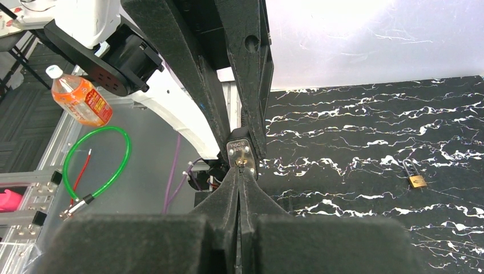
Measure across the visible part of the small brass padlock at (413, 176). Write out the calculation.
Physical span ≈ 7.1 cm
Edges: (404, 160), (420, 187)
Span in the image = √((420 − 404)² + (187 − 160)²) = 31 px
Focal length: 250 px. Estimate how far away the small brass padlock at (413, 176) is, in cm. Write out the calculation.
Depth = focal length × physical span ÷ span in the image = 250 × 7.1 ÷ 31 = 57.3 cm
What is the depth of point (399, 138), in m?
0.636
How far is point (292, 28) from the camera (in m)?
0.638
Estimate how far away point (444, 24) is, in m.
0.619
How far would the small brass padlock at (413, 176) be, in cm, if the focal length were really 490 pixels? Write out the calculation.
Depth = focal length × physical span ÷ span in the image = 490 × 7.1 ÷ 31 = 112.2 cm
